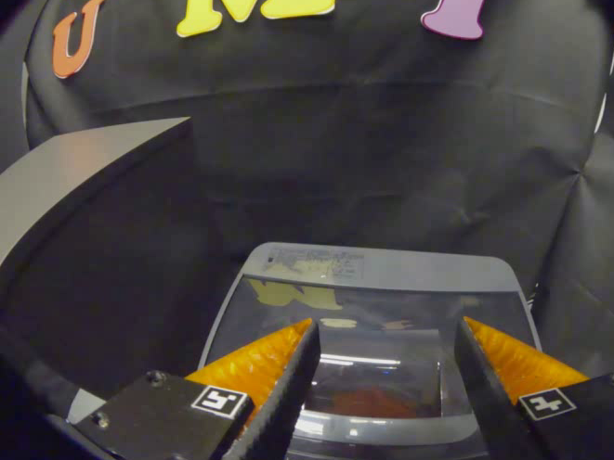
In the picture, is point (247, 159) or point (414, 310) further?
point (247, 159)

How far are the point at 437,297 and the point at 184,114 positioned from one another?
0.660 metres

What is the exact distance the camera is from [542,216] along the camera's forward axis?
53.8 centimetres

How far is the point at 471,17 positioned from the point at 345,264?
55.5cm

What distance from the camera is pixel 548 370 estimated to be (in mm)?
73

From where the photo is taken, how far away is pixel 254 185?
0.719 meters

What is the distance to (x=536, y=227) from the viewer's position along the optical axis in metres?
0.558

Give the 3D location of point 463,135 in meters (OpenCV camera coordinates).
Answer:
(0.316, -0.227, 0.532)

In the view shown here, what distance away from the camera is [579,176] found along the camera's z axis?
44.8 cm

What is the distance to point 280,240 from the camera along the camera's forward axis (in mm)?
833

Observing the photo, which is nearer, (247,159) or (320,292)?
(320,292)

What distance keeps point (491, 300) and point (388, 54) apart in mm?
514

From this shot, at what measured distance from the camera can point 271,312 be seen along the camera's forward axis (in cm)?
34.3

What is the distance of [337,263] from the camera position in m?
0.372

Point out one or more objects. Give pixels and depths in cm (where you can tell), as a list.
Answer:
- grey slanted panel (60, 178)
- grey top-loading washing machine (378, 265): 35.8 cm

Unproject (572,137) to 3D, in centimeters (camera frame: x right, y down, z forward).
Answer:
(54.1, -22.2, 41.1)

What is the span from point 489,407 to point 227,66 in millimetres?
683

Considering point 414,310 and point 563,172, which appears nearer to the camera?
point 414,310
